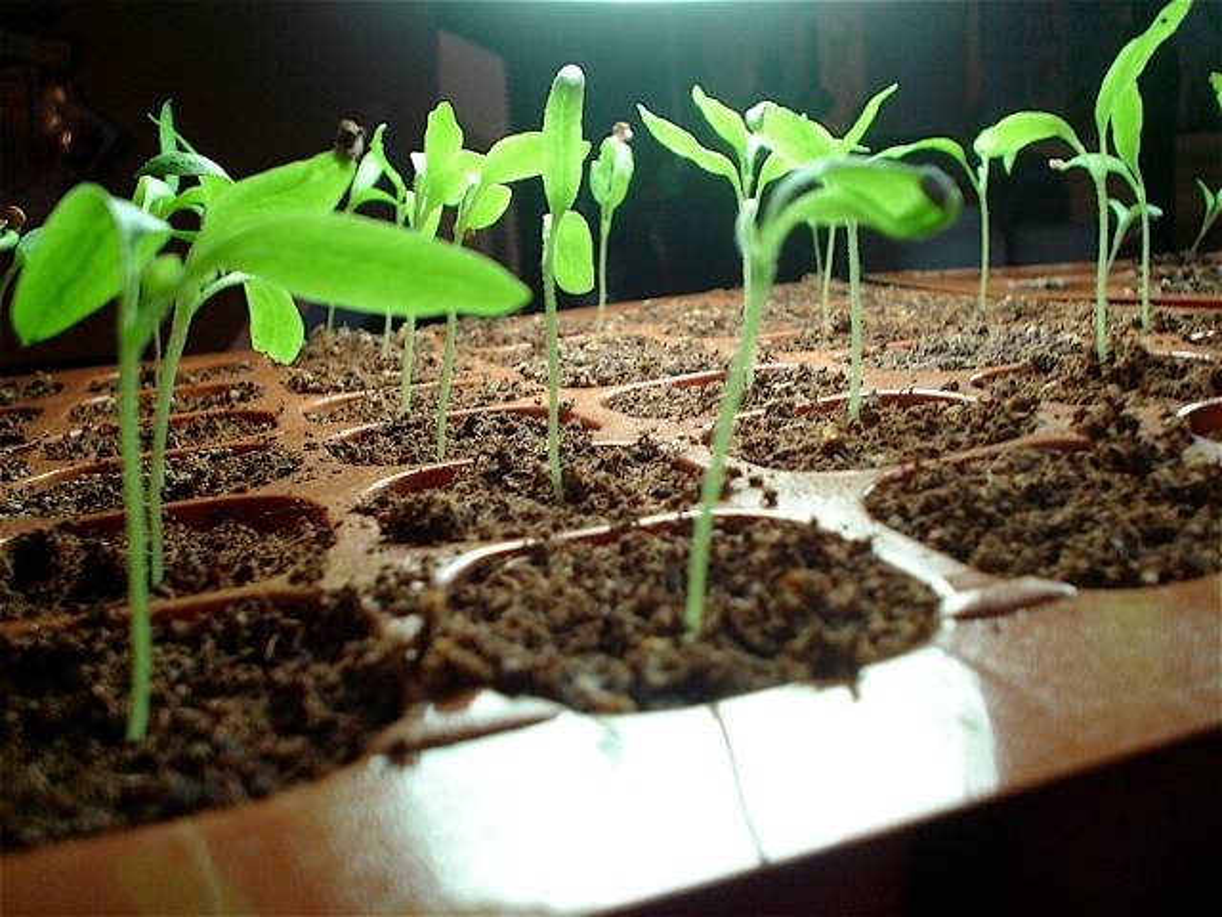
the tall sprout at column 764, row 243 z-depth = 14.7 centimetres
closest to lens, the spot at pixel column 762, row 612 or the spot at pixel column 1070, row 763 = the spot at pixel column 1070, row 763
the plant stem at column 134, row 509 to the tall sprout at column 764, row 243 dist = 6.2 centimetres
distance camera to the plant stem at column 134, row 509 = 15.2 centimetres
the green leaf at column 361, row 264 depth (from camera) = 14.3 centimetres
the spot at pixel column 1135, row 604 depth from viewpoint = 15.9 centimetres
